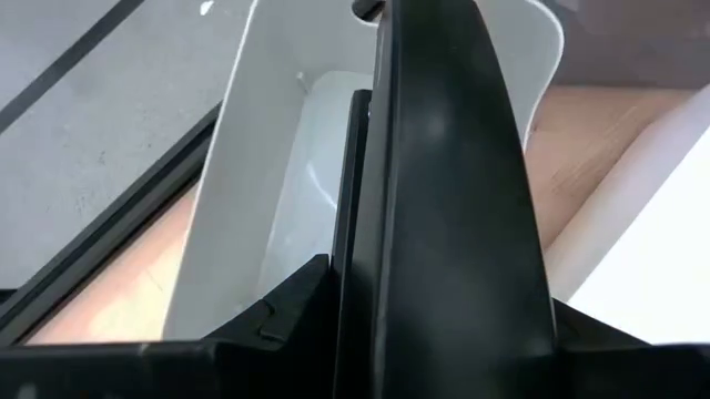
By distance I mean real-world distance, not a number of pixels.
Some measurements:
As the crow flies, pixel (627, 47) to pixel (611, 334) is 236 mm.
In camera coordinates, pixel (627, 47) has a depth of 221 mm.
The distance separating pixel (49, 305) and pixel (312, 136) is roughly 203 mm.
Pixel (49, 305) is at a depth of 231 mm.
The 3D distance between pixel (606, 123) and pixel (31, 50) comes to 1767 mm.
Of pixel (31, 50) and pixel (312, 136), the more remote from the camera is pixel (31, 50).
